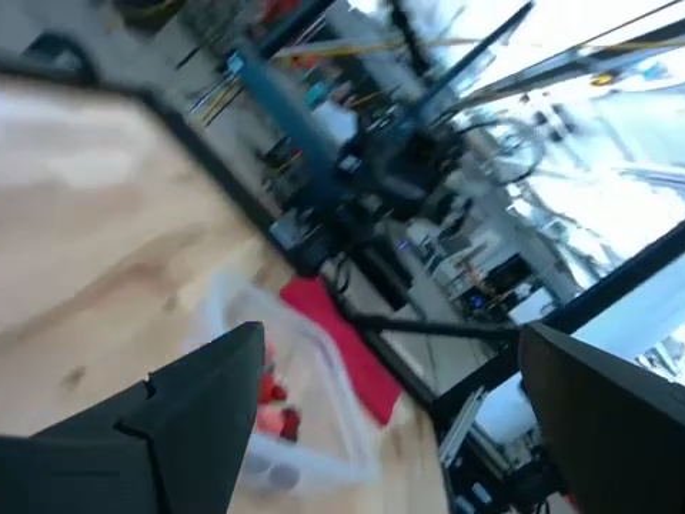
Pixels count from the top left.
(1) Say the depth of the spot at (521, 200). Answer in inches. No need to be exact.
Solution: 172 in.
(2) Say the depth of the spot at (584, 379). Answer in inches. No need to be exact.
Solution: 3 in.
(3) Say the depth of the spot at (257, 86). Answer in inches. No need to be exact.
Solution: 44 in.
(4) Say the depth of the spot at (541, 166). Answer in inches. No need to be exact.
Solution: 172 in.
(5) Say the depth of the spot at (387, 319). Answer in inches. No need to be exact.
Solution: 34 in.
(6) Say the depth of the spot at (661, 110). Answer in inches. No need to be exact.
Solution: 147 in.
